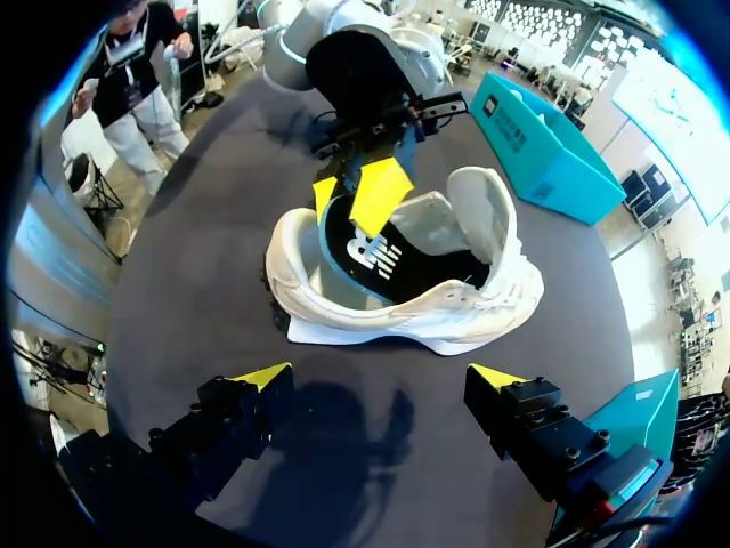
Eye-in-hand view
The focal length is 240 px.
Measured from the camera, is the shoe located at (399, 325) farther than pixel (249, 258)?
no

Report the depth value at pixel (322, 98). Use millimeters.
Looks like 410mm.

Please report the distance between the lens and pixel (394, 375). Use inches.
Pixel (394, 375) sits about 8.7in away.

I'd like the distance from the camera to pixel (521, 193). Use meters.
Roughly 0.369m from the viewpoint.

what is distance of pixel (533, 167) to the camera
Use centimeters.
Roughly 32.9cm from the viewpoint.

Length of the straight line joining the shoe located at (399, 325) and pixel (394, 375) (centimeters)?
Just about 8.5cm.

